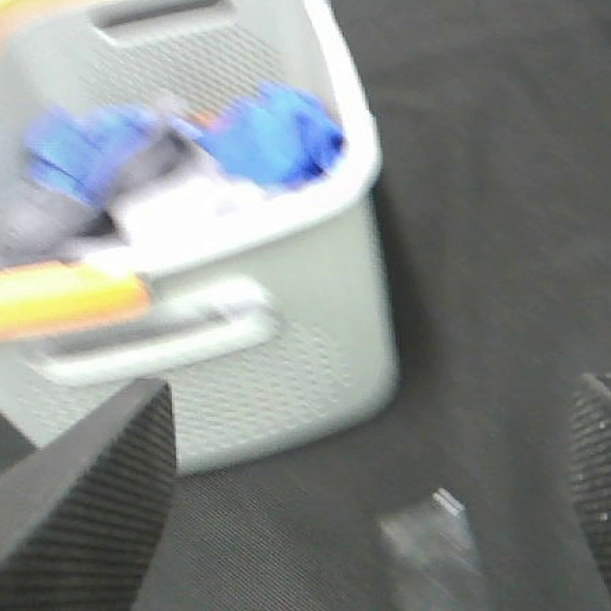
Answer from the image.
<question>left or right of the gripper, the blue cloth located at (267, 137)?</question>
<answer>From the hand's current position, the blue cloth located at (267, 137) is to the left.</answer>
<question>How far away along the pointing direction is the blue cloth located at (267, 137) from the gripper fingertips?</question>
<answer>The forward offset of the blue cloth located at (267, 137) from the gripper's fingertips along the approach axis is 425 millimeters.</answer>
